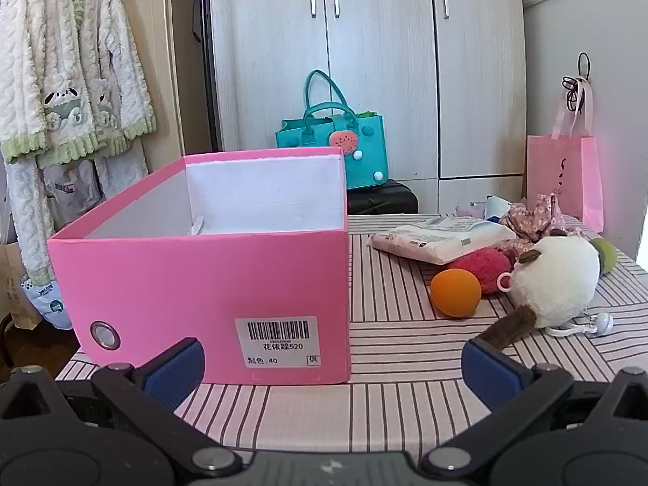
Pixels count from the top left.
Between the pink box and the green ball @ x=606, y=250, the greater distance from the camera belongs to the green ball.
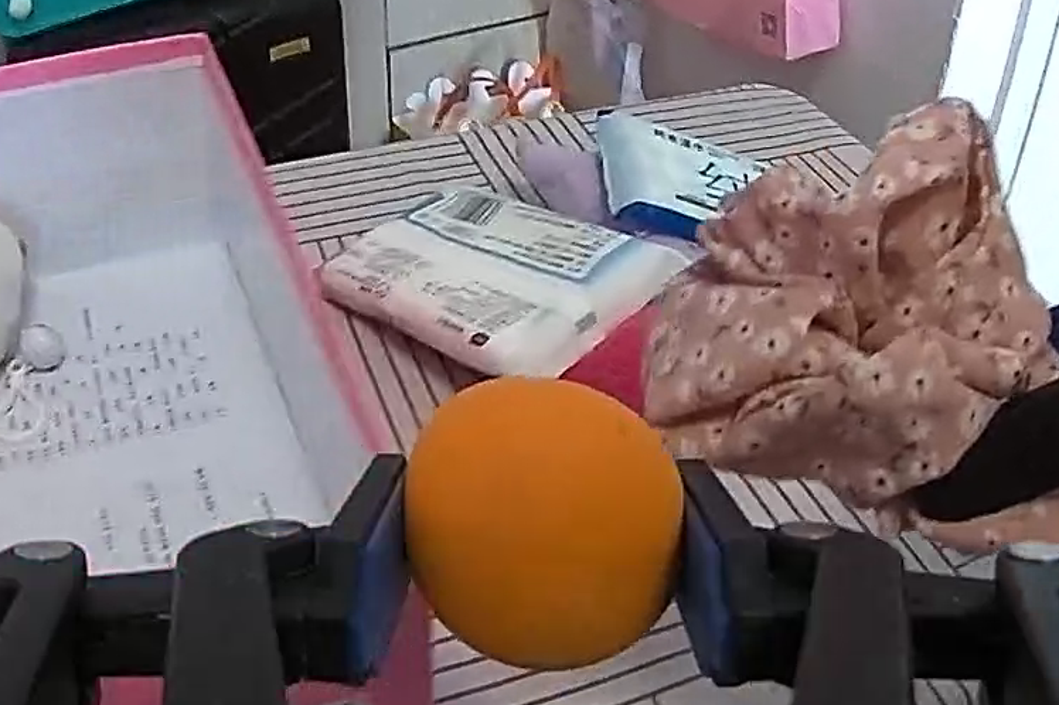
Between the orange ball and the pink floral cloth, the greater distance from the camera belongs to the pink floral cloth.
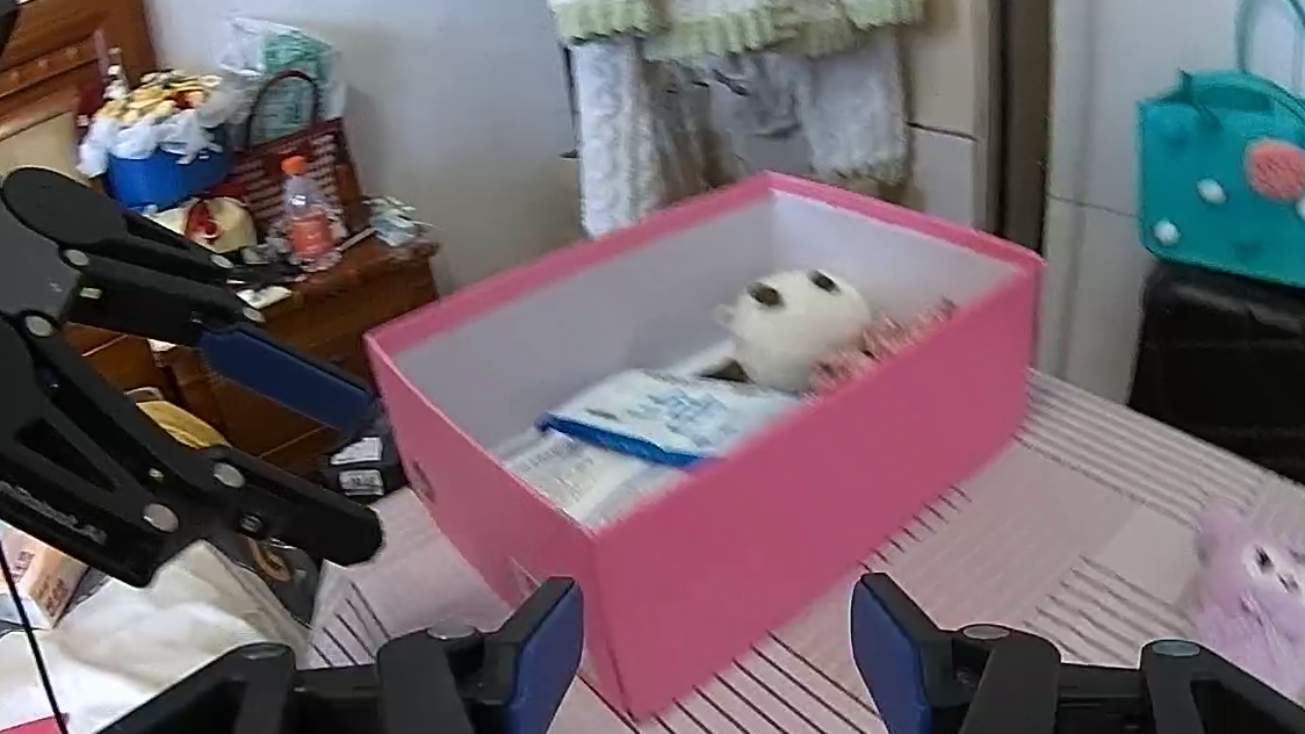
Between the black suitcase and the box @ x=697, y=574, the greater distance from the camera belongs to the black suitcase.
